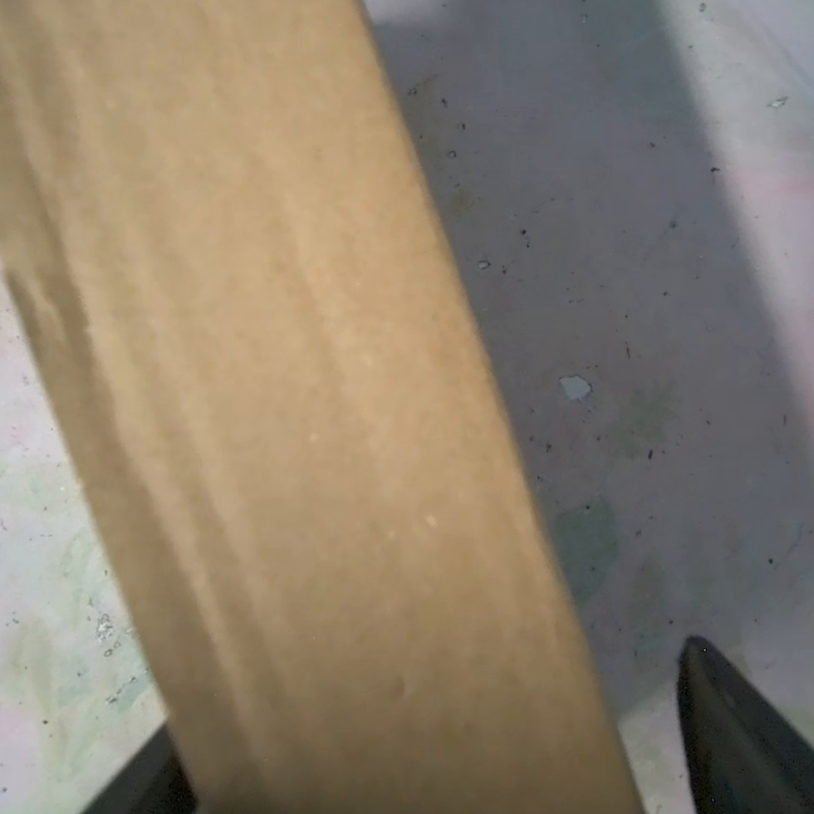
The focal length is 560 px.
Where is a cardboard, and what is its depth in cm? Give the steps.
Pixel: (178, 129)
Edges: (51, 397), (450, 258)
Size in pixels = √((450 − 51)² + (397 − 258)²) = 423 px
True size ≈ 4.9 cm
Depth = focal length × true size ÷ size in pixels = 560 × 4.9 ÷ 423 = 6.5 cm
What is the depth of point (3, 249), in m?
0.07
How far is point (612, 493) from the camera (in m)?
0.23
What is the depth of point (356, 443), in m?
0.07
